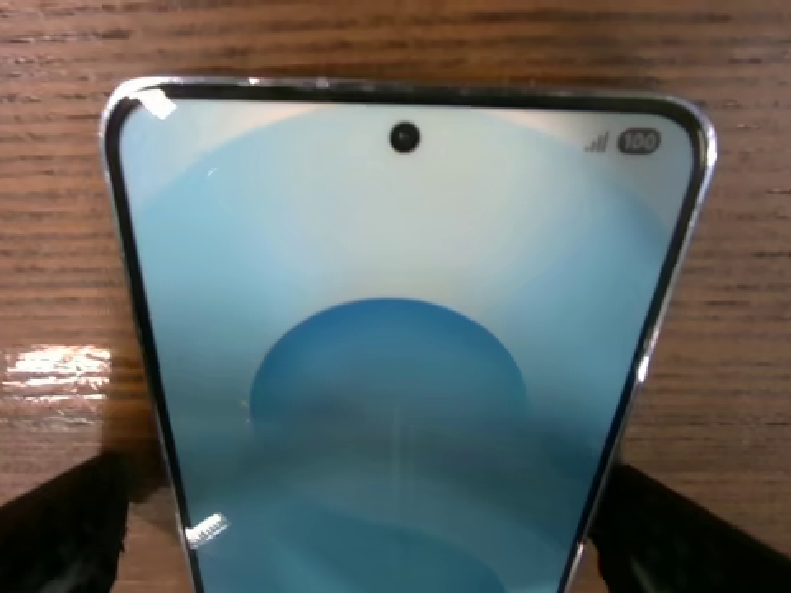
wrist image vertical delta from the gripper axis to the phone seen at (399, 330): 4 centimetres up
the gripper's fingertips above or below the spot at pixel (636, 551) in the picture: above
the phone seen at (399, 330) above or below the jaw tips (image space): above
